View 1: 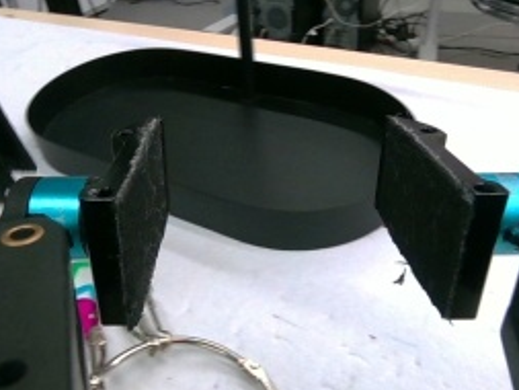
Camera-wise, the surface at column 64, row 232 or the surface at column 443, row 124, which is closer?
the surface at column 64, row 232
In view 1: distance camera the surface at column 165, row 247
25.6 cm
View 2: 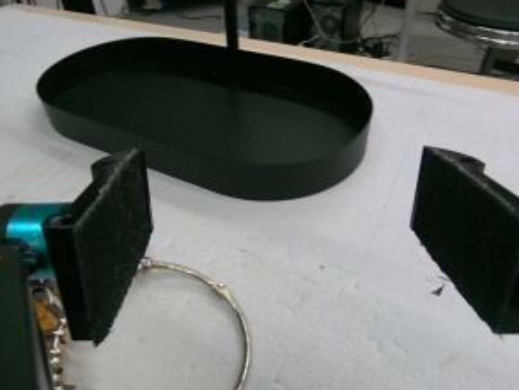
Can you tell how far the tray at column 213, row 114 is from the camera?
33.6 cm
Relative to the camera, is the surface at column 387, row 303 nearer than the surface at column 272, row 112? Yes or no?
yes
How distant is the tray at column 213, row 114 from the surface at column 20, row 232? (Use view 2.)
26.8 cm
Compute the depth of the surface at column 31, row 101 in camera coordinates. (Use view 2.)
36.6 cm
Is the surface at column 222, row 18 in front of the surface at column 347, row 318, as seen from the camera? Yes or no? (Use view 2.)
no
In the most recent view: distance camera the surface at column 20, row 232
8.0 cm
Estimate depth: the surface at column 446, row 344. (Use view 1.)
20.3 cm
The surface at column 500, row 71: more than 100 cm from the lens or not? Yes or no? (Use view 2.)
yes
